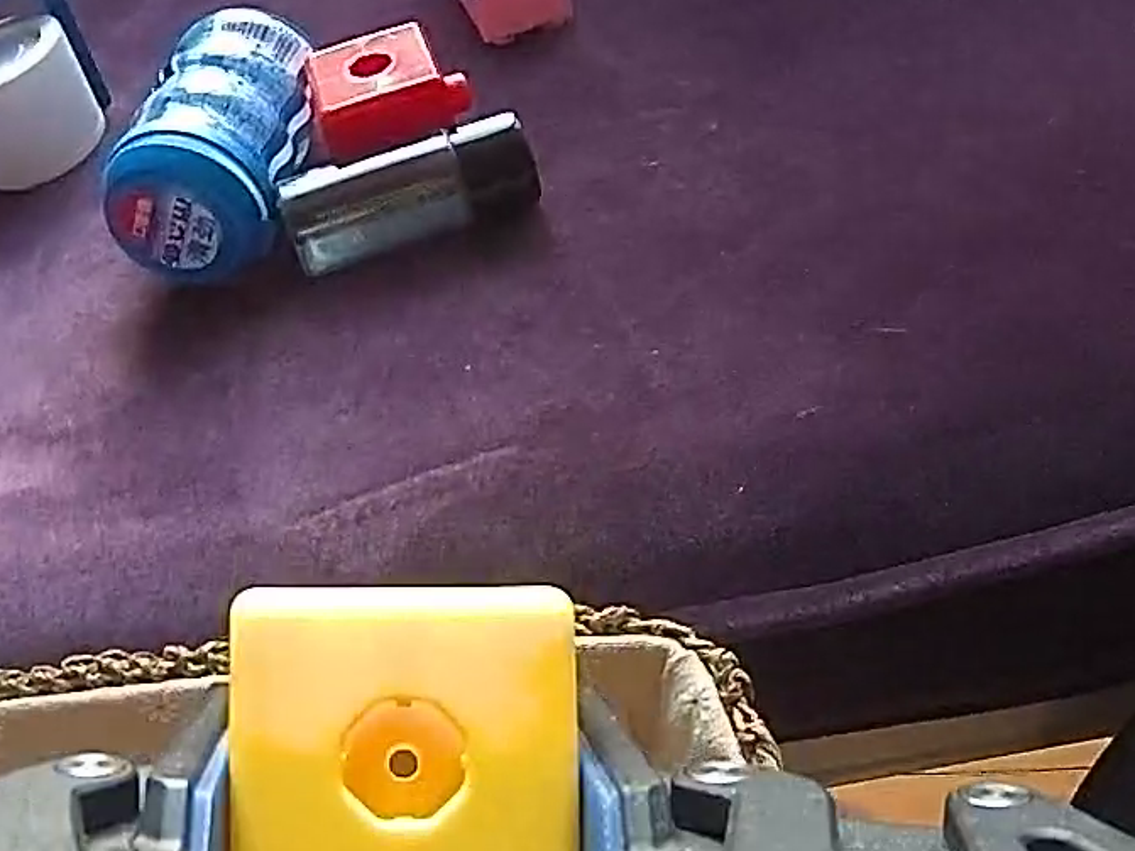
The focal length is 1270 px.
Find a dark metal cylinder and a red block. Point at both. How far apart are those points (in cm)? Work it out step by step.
Dark metal cylinder: pixel (401, 195), depth ≈ 32.5 cm
Red block: pixel (378, 92), depth ≈ 33.0 cm
Offset in the image plane ≈ 3.0 cm
Depth offset = 33.0 − 32.5 = 0.5 cm
Straight-line distance = √(offset in the image plane² + depth offset²) = √(3.0² + 0.5²) = 3.0 cm
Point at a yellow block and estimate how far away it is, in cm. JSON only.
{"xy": [401, 762], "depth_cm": 10.9}
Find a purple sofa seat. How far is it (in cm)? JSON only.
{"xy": [548, 340], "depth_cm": 30.6}
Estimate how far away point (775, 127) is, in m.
0.338
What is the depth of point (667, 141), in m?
0.344
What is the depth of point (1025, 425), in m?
0.258
